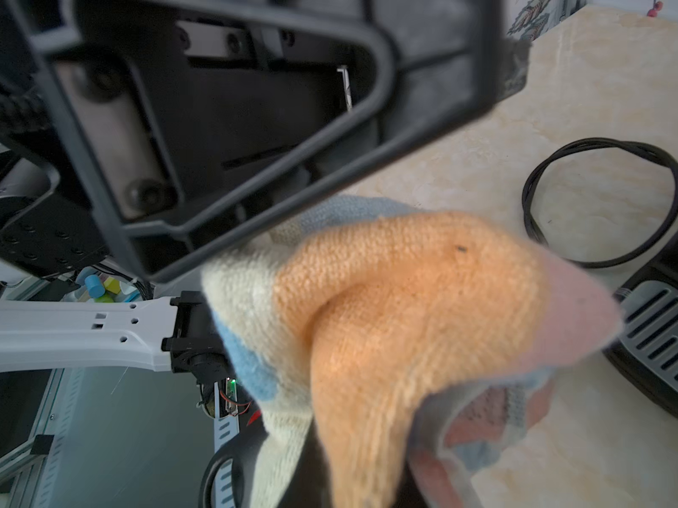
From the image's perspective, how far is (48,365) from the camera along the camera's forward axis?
0.275 metres

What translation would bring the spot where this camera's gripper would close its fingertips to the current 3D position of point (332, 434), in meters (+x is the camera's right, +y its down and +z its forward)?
(-0.005, -0.014, -0.039)

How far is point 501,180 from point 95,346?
51.2cm

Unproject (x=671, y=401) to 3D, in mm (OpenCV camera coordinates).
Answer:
(262, 108, 220)

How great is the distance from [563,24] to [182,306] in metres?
0.751

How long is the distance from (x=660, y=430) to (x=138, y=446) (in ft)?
2.085

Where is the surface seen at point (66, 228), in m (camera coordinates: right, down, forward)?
(-0.146, -0.013, 0.156)

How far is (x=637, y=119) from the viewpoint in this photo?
1.152ft

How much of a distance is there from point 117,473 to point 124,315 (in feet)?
1.047

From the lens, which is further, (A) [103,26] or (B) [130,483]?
(B) [130,483]

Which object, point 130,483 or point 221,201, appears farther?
point 130,483

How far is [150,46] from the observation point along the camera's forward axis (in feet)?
0.170

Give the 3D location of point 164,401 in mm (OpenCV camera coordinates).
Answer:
(-285, 225, 482)

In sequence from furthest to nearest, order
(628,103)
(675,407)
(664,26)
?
1. (664,26)
2. (628,103)
3. (675,407)

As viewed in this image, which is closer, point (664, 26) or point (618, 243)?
point (618, 243)

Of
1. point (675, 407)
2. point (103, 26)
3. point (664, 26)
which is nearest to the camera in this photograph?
point (103, 26)

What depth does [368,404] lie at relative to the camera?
5.7 centimetres

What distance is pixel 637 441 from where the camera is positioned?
23.1 cm

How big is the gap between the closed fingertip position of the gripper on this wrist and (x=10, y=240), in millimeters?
187

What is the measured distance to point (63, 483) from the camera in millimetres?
494

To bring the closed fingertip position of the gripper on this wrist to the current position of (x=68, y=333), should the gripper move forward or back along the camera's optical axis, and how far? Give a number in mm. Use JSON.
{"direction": "forward", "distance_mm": 178}

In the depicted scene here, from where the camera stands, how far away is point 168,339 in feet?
0.988

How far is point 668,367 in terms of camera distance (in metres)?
0.225

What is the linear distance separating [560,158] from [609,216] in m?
0.100

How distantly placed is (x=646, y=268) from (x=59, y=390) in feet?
3.227

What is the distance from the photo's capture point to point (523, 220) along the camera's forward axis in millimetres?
356

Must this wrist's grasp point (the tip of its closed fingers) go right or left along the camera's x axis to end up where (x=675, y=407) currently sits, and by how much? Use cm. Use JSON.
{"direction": "right", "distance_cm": 26.0}
